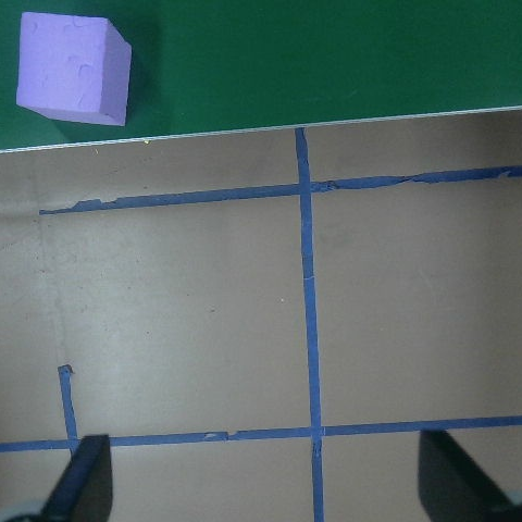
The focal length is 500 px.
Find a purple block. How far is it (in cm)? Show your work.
Position in the image: (74, 67)
Edge pixels: (19, 64), (129, 73)
Size in the image = √((129 - 19)² + (73 - 64)²) = 110 px
Physical size ≈ 7.6 cm
Depth = focal length × physical size / size in the image = 500 × 7.6 / 110 = 34.5 cm
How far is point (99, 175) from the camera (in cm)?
47.2
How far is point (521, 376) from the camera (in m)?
0.486
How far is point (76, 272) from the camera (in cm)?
48.8
